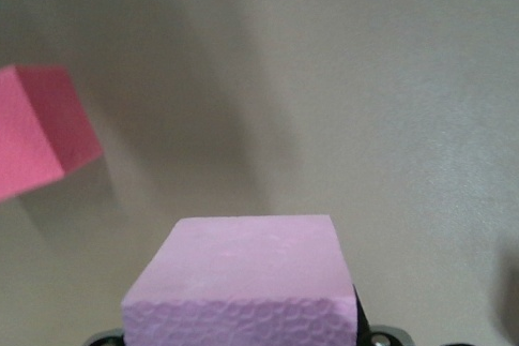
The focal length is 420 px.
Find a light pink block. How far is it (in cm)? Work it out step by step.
Position in the image: (240, 313)
Edges: (123, 313), (355, 308)
Span in the image = sqrt((355 - 123)^2 + (313 - 308)^2) = 232 px
True span: about 6.1 cm
Distance = focal length * true span / span in the image = 420 * 6.1 / 232 = 11.0 cm
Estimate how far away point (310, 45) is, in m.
0.246
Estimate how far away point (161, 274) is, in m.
0.121
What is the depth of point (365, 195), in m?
0.263
